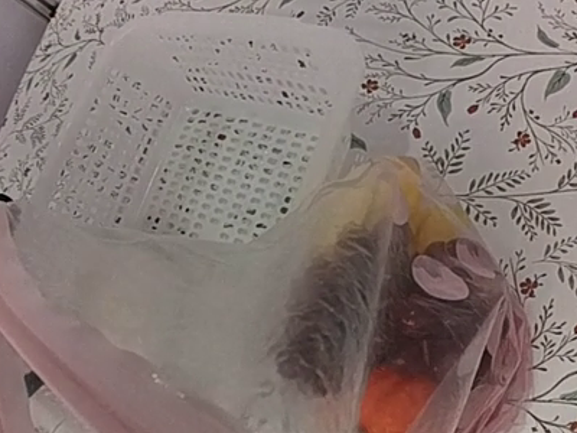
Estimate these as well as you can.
camera depth of pixel (x=495, y=61): 37.1 centimeters
direct distance pixel (x=495, y=61)–pixel (x=230, y=107): 25.0 centimeters
deeper object, pixel (x=525, y=121) vs pixel (x=91, y=153): Pixel (x=91, y=153)
